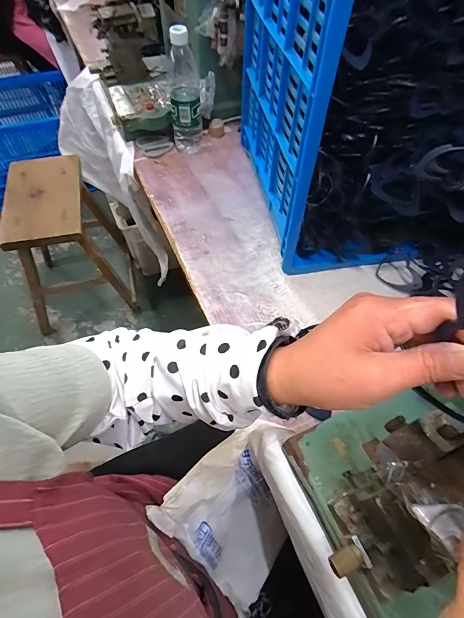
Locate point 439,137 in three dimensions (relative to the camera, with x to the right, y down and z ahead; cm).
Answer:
(30.1, -24.9, 49.3)

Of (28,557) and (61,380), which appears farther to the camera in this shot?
(61,380)

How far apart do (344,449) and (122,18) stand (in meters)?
1.001

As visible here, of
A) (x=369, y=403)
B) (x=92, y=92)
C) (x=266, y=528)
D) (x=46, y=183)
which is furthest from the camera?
(x=46, y=183)

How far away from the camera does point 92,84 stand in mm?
968

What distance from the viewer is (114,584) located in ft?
0.705

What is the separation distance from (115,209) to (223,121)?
654 mm

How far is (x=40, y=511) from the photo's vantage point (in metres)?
0.211

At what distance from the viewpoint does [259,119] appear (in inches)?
25.34

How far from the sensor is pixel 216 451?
40.6cm

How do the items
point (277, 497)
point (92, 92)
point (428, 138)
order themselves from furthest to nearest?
point (92, 92), point (428, 138), point (277, 497)

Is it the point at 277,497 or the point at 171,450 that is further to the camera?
the point at 171,450

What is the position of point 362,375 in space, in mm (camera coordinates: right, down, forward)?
(69, 35, 181)

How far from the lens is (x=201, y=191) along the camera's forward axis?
28.62 inches

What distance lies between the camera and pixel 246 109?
2.327 ft

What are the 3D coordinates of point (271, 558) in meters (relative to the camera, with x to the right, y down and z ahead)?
(0.071, 0.449, 0.611)

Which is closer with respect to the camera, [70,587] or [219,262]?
[70,587]

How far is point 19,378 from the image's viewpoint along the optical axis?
24.0cm

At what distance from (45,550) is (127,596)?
0.063m

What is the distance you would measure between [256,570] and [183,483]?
0.325 meters

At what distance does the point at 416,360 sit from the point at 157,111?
78.3cm

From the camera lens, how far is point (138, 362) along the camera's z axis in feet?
0.969

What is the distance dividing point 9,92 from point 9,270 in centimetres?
103.7
